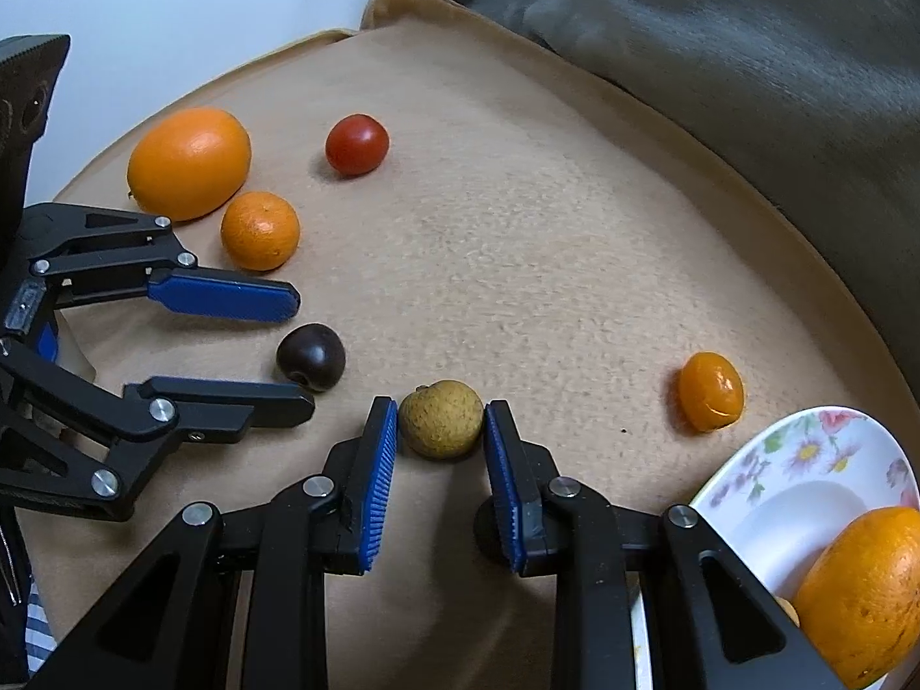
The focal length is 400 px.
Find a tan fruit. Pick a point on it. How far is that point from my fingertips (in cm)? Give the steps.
Where the fingertips would meet: at (438, 421), depth ≈ 12.9 cm
Tan fruit: at (441, 429), depth ≈ 10.9 cm
Ahead = object depth − fingertip depth = 10.9 − 12.9 = -2.0 cm
Right of the fingertips ≈ 0.1 cm
Down from the fingertips ≈ -0.3 cm
Straight-line distance = √(ahead² + right² + down²) = √((-2.0)² + 0.1² + (-0.3)²) = 2.0 cm
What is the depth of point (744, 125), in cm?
12.6
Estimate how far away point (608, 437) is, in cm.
12.0
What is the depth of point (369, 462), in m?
0.09
